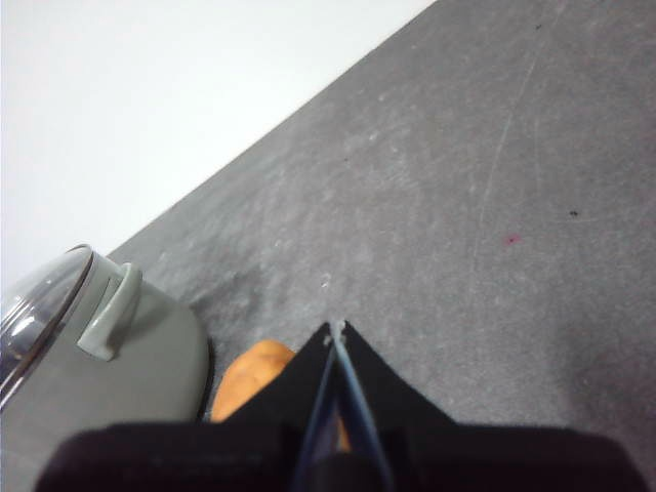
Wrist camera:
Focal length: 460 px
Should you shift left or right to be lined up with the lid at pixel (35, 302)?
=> Left
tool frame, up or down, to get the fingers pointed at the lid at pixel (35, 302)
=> Down
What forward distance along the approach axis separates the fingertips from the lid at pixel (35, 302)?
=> 27.8 centimetres
